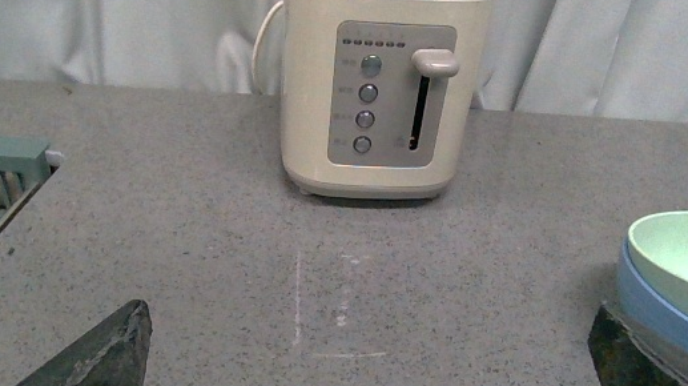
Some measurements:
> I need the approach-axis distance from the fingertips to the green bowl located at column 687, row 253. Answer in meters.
0.236
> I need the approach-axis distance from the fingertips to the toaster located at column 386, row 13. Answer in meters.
0.319
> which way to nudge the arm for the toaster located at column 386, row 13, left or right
right
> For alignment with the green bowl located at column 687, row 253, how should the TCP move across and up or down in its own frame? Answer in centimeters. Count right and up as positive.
(25.6, -14.1)
